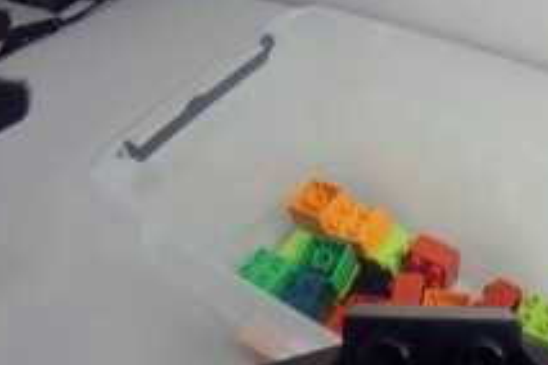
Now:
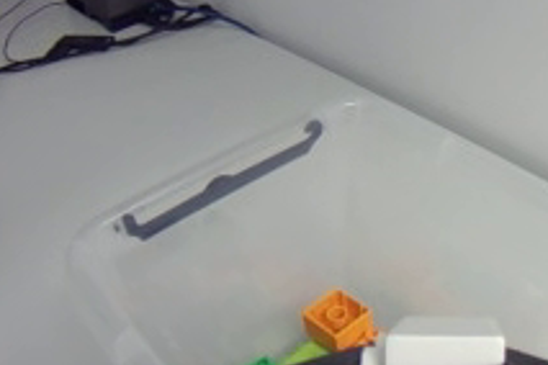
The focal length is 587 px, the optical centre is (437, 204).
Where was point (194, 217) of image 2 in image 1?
[180, 134]
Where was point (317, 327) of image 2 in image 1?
[302, 213]
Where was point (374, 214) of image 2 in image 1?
[333, 106]
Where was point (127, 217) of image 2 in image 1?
[126, 142]
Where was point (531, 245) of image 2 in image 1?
[468, 100]
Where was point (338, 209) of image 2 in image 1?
[301, 108]
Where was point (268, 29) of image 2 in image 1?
out of view
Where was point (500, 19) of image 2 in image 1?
out of view
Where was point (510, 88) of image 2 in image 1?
out of view
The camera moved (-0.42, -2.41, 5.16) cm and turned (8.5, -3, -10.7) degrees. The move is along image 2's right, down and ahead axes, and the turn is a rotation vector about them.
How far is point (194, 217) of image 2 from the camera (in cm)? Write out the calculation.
Same point in image 1: (180, 134)
Lens distortion: too large to triangulate
Depth by eye ≈ 26.5 cm
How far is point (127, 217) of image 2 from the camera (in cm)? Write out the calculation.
Same point in image 1: (126, 142)
Lens distortion: too large to triangulate
Depth by eye ≈ 23.6 cm
